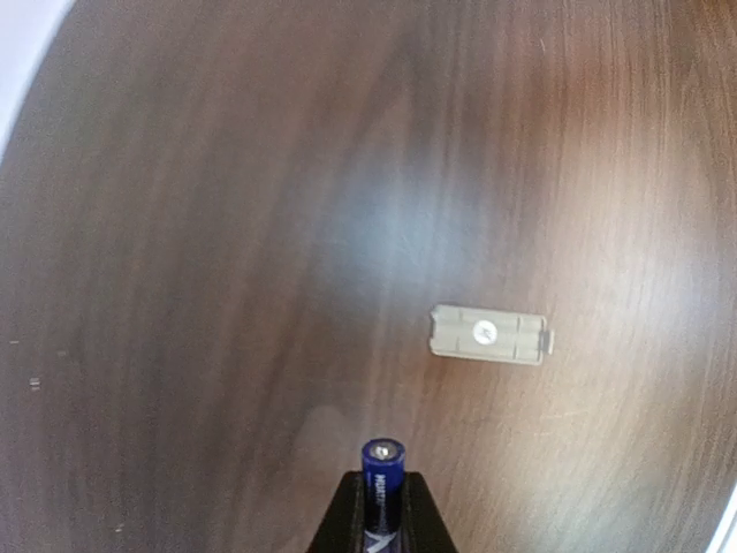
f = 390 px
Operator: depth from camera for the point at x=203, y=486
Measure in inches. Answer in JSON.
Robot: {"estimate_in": 8.1}
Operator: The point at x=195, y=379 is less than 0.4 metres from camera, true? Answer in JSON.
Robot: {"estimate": true}
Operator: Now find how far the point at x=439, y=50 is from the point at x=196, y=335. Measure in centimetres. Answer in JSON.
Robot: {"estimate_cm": 22.2}
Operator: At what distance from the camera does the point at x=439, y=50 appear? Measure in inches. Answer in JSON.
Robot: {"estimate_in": 7.9}
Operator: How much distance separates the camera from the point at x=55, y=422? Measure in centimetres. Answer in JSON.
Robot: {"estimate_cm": 22.8}
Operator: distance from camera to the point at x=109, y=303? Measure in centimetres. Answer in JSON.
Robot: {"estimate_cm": 22.2}
